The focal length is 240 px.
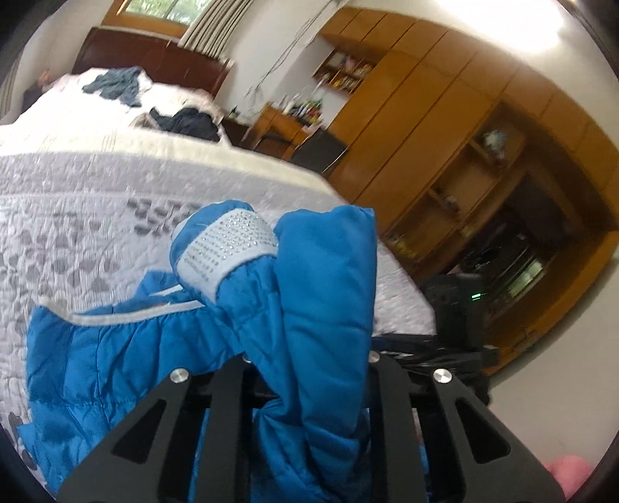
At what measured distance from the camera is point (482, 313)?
0.424ft

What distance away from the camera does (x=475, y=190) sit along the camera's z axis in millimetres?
1502

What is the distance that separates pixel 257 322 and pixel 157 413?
0.051 meters

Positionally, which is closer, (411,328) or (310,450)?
(310,450)

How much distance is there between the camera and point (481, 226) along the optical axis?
1.671 m

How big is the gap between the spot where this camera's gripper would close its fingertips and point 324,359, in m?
0.057

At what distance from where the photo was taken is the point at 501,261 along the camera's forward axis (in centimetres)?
221.1

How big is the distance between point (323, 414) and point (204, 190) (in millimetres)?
461

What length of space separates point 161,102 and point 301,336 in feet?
7.388

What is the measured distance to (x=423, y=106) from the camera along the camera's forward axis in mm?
1434

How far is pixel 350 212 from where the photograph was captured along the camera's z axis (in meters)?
0.089

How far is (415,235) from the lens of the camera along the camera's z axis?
6.110ft

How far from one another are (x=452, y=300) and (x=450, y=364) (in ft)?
0.135

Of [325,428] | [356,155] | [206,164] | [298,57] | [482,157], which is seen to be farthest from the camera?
[298,57]

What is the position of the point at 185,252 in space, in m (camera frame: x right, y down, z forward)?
(-0.059, -0.003, 0.103)

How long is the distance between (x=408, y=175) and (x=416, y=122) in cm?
44.7

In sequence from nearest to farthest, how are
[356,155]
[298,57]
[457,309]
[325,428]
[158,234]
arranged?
1. [325,428]
2. [457,309]
3. [158,234]
4. [356,155]
5. [298,57]

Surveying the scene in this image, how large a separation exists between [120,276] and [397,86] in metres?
2.186

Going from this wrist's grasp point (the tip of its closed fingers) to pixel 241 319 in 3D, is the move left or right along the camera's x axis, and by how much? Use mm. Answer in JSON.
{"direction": "left", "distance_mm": 26}

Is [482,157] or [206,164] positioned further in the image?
[482,157]

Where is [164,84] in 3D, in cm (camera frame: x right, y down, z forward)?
(-147.5, -177.0, 160.6)

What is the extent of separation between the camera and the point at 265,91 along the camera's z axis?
8.313 feet

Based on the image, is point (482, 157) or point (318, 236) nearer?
point (318, 236)

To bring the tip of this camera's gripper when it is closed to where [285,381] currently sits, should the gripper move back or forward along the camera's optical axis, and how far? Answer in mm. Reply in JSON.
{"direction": "back", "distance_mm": 56}

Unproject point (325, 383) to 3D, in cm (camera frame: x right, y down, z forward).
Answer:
(0.5, 4.0, 7.1)

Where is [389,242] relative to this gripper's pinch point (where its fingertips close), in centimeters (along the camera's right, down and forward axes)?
(65.3, -16.9, 178.5)

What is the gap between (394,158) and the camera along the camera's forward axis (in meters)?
1.647
